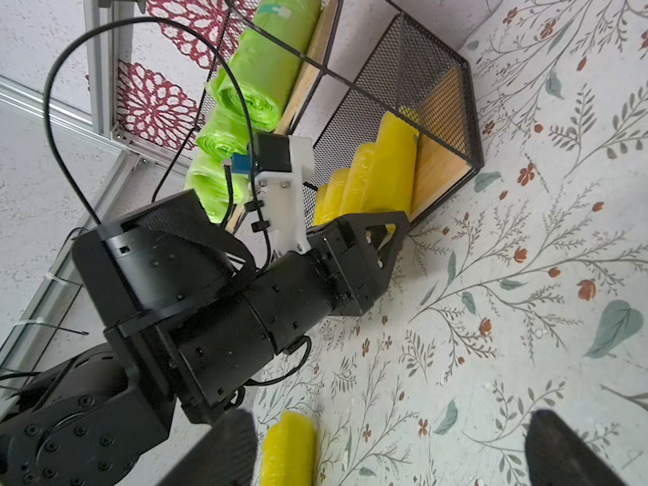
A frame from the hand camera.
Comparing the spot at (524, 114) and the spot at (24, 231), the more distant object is the spot at (24, 231).
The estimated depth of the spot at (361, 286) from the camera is 0.29 m.
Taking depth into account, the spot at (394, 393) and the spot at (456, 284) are 0.11 m apart.
